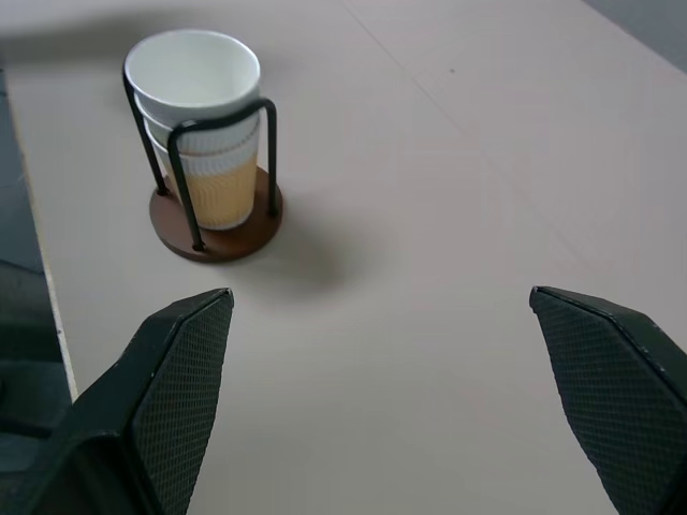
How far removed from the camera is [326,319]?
12.04 inches

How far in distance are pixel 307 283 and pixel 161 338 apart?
0.248 metres

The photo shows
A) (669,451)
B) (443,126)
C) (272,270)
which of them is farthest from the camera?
(443,126)

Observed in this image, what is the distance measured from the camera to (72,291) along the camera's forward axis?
0.292 meters

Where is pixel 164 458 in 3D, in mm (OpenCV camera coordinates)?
(-26, 31, 64)

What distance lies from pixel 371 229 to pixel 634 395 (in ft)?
0.952

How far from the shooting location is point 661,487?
0.204 feet

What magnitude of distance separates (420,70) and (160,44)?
0.334m

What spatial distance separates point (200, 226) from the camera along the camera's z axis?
0.320 metres

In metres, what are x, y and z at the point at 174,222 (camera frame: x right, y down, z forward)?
(-0.125, -0.027, 0.321)

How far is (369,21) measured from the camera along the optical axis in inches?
20.86

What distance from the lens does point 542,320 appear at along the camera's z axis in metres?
0.099

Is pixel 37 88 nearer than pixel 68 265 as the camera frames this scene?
No

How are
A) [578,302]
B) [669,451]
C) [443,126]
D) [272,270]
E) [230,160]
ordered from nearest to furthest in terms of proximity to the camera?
1. [669,451]
2. [578,302]
3. [230,160]
4. [272,270]
5. [443,126]

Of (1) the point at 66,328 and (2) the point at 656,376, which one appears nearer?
(2) the point at 656,376

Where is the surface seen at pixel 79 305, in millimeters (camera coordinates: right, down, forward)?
(-178, 33, 288)

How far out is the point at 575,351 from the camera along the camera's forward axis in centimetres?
8.5

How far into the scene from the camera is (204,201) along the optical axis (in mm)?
277

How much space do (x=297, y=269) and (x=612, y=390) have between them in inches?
10.37

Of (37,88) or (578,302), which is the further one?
(37,88)

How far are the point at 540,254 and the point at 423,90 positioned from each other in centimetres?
22.5

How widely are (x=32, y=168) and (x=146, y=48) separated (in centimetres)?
18.6

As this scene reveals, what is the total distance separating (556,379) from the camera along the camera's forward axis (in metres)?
0.093
